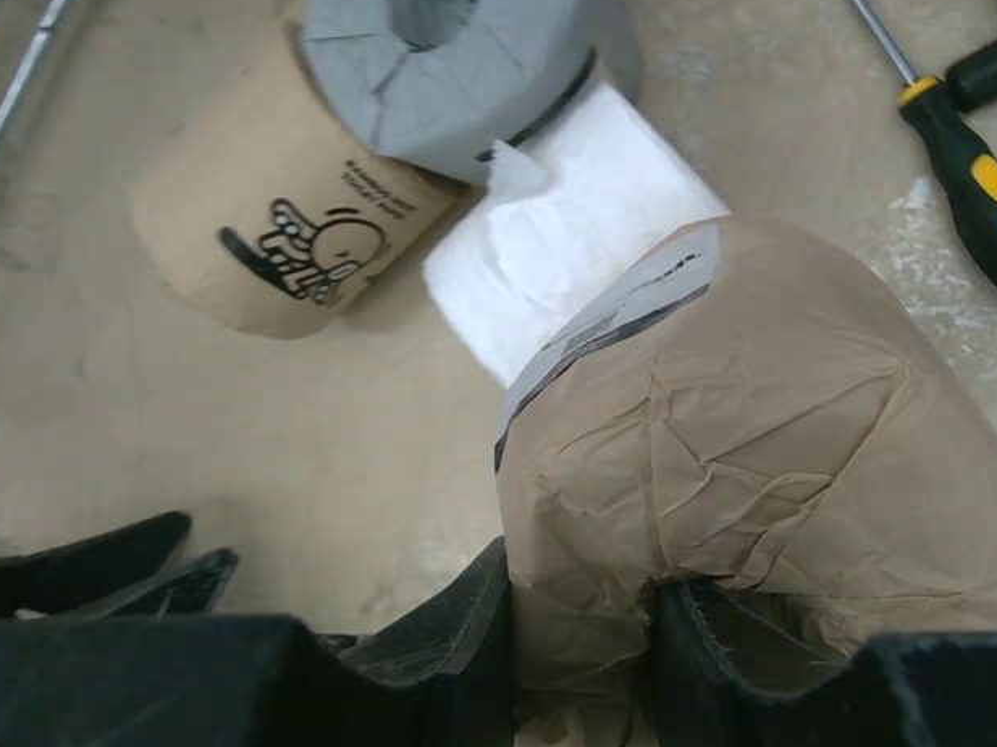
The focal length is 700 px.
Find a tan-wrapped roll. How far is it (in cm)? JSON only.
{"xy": [750, 443], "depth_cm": 11.4}
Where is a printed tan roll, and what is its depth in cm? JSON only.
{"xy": [280, 214], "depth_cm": 29.9}
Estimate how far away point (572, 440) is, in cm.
11.9
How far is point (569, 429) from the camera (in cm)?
12.1
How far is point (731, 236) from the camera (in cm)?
14.8
